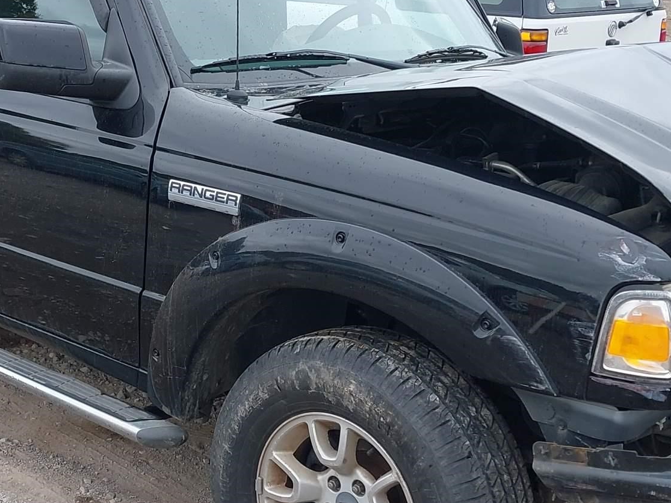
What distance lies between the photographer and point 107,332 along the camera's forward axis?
11.9ft

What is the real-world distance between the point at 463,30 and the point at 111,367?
177 centimetres

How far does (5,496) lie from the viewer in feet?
13.2

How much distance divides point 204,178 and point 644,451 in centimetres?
135

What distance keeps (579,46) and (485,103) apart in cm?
666

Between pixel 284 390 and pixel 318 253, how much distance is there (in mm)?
386

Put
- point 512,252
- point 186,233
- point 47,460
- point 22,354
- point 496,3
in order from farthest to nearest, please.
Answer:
point 496,3
point 22,354
point 47,460
point 186,233
point 512,252

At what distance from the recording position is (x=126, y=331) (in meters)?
3.56

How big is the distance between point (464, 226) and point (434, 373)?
374 millimetres

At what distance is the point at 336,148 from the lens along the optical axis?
3054 mm

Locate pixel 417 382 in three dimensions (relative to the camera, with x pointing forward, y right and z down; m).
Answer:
(2.86, 0.20, 0.32)

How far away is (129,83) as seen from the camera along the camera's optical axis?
3.39m

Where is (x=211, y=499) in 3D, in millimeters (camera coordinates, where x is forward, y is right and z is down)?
(3784, -402, 803)

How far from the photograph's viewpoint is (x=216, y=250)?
3163 mm

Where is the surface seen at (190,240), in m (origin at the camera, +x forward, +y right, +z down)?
(3.30, -0.41, -0.03)

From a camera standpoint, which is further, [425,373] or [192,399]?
[192,399]

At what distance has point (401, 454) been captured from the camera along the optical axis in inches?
113

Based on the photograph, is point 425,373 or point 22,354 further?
point 22,354

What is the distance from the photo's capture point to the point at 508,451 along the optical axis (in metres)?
2.86

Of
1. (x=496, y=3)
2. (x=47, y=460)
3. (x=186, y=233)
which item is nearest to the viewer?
(x=186, y=233)

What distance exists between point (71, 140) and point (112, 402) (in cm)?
82

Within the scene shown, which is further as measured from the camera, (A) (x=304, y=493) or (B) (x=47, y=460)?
(B) (x=47, y=460)

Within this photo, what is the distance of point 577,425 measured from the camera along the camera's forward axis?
273 centimetres
